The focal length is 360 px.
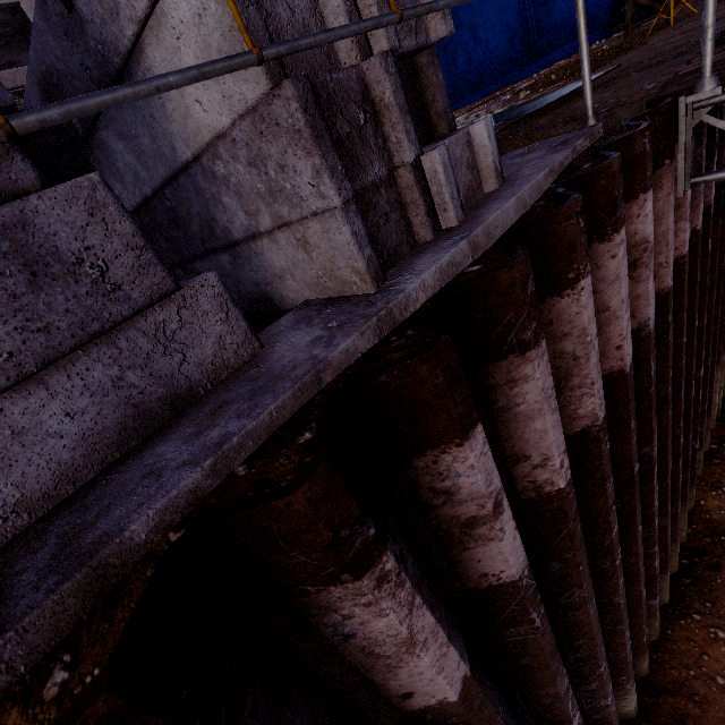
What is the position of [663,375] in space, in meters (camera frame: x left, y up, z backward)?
(-2.59, -0.11, -3.12)

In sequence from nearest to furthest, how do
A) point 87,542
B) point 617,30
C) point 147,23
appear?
point 87,542 → point 147,23 → point 617,30

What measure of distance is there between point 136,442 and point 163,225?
1.50 metres

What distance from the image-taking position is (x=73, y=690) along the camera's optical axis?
66 centimetres

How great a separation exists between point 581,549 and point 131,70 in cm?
322

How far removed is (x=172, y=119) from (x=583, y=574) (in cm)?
321

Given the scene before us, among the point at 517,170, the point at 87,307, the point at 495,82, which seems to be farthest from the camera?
the point at 495,82

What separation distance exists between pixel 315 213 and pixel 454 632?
164 cm

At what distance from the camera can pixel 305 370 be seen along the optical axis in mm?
1107

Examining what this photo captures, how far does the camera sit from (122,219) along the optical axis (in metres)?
1.07

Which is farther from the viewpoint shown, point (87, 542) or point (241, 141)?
point (241, 141)

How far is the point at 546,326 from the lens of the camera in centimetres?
171

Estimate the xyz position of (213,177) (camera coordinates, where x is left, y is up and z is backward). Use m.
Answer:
(0.64, 0.80, -1.56)

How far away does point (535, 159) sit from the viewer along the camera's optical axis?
7.05ft

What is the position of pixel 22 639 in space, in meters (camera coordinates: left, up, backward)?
(0.68, -0.55, -0.72)

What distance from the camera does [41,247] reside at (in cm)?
96

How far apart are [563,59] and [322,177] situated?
59.0ft

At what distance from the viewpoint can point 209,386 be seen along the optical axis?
4.28ft

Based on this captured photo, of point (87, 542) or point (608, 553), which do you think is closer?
point (87, 542)

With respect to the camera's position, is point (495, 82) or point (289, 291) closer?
point (289, 291)

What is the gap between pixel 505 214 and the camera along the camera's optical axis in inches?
65.5

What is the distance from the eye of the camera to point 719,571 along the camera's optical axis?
5.08 metres

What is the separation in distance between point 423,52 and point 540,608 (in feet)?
9.20
